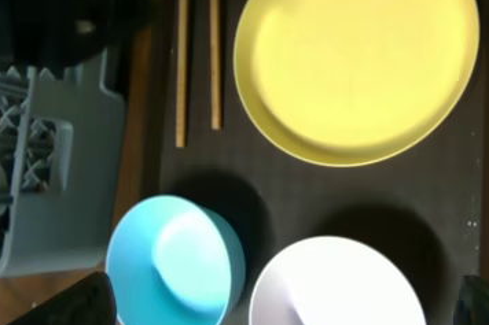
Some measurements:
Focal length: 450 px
To move the black tray at (400, 205) onto the spot where the light blue bowl at (175, 259) is, which way and how far in camera left/right, up/down and forward/back?
180 mm left, 57 mm down, 71 mm forward
Which side of the image would the yellow plate at (357, 40) move toward on its way to the light blue bowl at (175, 259), the left or the right?
left
With respect to the picture, does the light blue bowl at (175, 259) head down or up to reach the yellow plate at (357, 40)?
up
